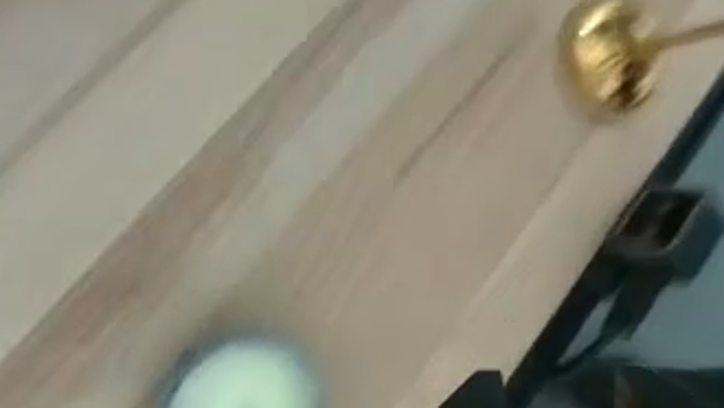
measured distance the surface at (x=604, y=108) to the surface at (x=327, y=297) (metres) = 0.182
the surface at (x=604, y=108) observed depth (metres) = 0.377
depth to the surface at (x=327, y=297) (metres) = 0.323
